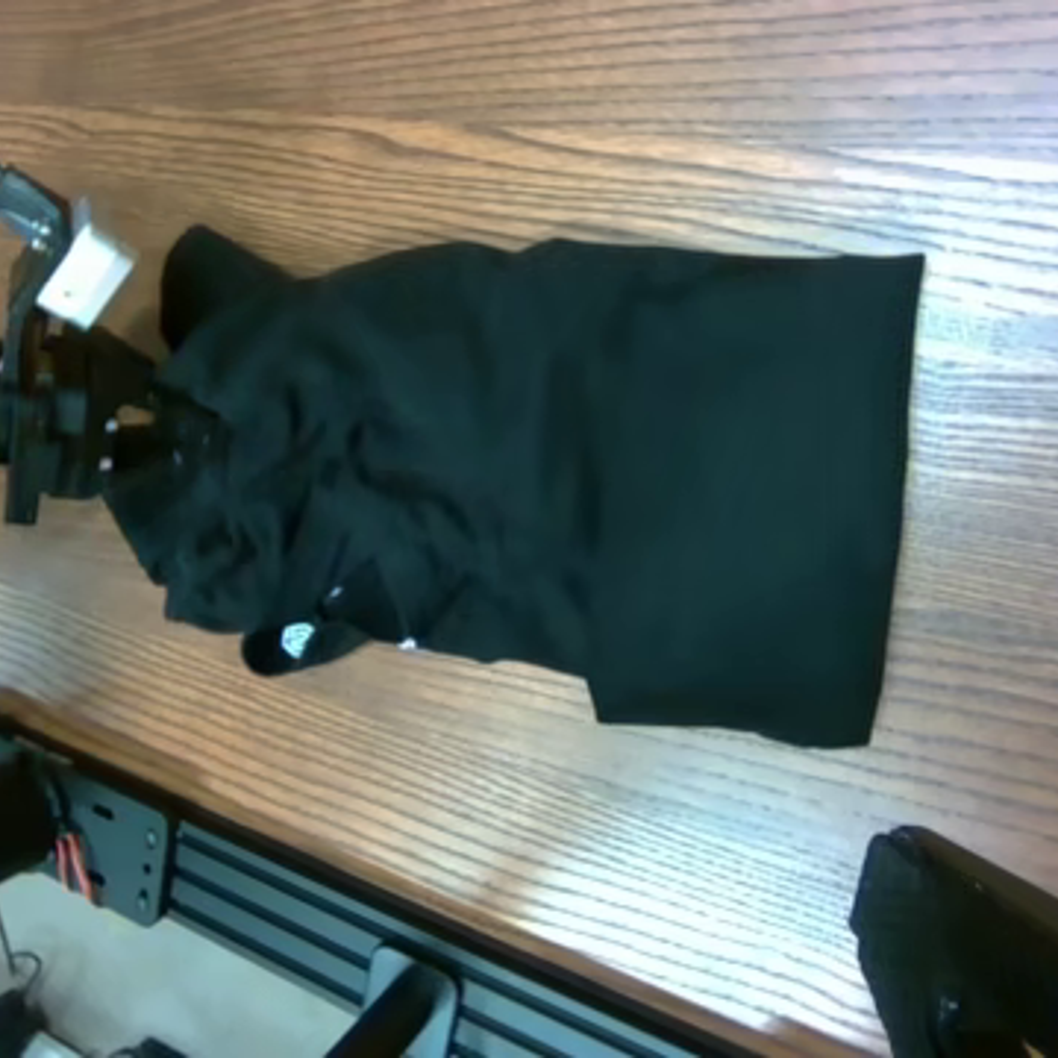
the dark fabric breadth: 18 centimetres
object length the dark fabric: 32 centimetres
